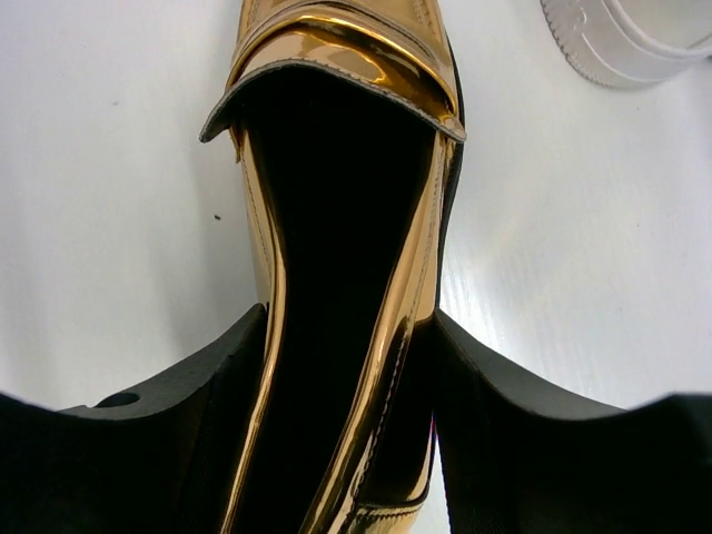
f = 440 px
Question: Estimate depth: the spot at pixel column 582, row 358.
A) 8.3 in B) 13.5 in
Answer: A)

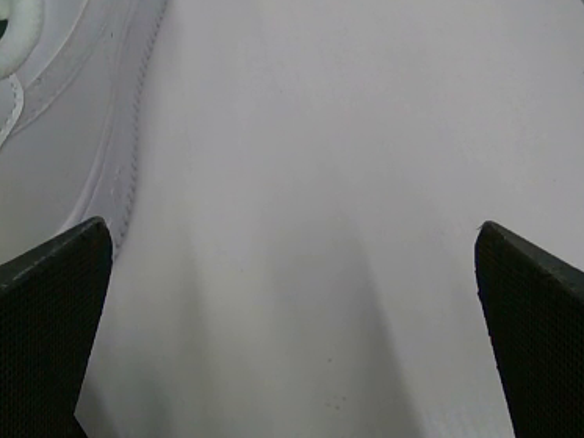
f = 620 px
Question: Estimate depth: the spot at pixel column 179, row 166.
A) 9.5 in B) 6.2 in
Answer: A)

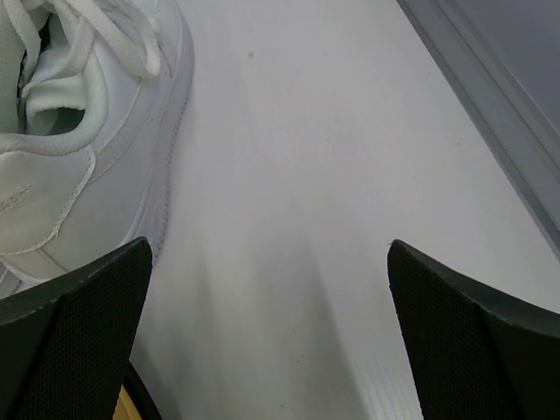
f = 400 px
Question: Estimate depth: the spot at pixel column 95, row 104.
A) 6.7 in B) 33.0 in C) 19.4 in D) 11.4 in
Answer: A)

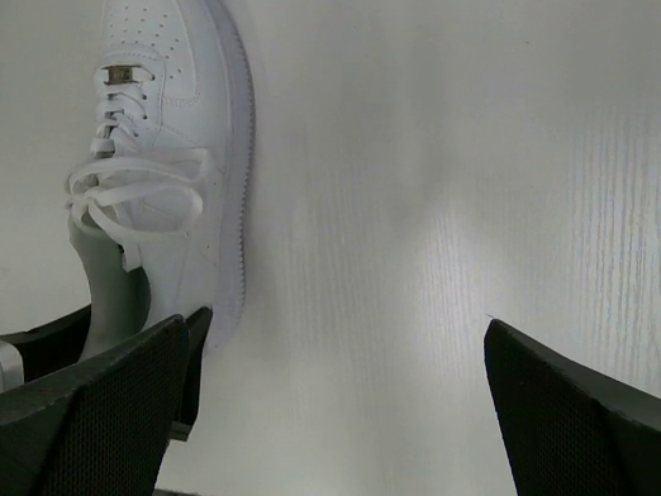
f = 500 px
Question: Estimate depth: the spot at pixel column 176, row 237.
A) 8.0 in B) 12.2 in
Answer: B)

